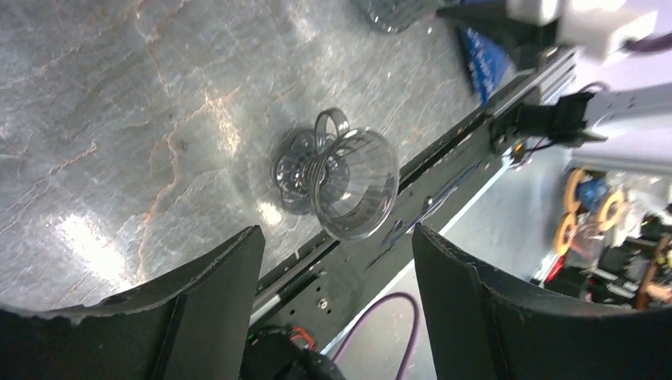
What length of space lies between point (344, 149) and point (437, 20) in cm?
26.5

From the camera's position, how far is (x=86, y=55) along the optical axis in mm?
235

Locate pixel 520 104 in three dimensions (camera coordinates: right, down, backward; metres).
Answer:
(0.343, -0.167, -0.653)

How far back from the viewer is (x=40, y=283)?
0.243 meters

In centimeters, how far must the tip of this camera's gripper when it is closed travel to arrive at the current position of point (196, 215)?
20.3

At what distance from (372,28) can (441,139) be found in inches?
8.28

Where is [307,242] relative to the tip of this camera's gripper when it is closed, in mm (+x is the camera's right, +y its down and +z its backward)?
(-38, 41, -246)

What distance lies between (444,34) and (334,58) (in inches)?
8.04

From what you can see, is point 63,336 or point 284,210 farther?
point 284,210

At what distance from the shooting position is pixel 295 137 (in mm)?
356

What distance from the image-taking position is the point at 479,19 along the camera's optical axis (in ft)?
0.914

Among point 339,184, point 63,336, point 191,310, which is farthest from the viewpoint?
point 339,184

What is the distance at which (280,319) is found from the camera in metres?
0.378

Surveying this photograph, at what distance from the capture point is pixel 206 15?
27.9 centimetres

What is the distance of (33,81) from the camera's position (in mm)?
221

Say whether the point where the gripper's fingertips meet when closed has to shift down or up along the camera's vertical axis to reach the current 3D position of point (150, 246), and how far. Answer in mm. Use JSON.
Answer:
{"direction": "down", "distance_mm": 28}

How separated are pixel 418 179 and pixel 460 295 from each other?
42.2cm

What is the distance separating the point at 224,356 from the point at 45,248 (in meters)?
0.226

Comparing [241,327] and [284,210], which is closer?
[241,327]

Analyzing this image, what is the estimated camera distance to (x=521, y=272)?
846mm

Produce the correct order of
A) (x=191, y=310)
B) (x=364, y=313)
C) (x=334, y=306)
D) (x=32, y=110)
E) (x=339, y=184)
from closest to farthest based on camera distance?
(x=191, y=310) → (x=32, y=110) → (x=339, y=184) → (x=334, y=306) → (x=364, y=313)

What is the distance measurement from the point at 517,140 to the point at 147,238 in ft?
2.126

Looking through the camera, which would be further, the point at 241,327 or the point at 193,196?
the point at 193,196

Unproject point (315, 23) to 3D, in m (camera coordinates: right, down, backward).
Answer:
(-0.026, -0.170, -0.346)

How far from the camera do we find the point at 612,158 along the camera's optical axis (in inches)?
33.76

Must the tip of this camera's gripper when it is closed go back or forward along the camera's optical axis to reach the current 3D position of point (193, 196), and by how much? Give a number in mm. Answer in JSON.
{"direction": "forward", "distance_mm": 152}

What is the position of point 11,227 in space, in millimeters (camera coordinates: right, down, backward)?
(-222, 25, -228)
